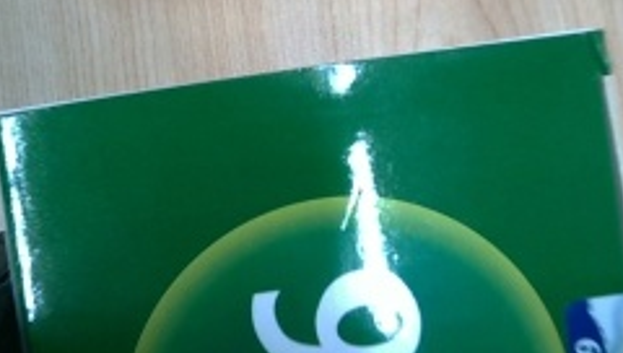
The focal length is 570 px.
Operator: i need the depth for the green box seen at (325, 325)
(in m) Digits only.
Robot: 0.060
Operator: What's the distance from my viewpoint to the surface at (138, 66), in m? Digits only.
Robot: 0.140
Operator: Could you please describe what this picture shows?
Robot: A close view of a glossy green box with a yellow-green rimmed design and white lettering, lying on a light wooden surface with bright reflections on the box.
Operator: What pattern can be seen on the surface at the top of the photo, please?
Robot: Light wood grain
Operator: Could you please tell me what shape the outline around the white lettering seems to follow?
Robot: A rounded arc, like part of a circle
Operator: What margin of depth does the surface at (19, 48) have over the surface at (463, 157), in m? Digits only.
Robot: 0.074
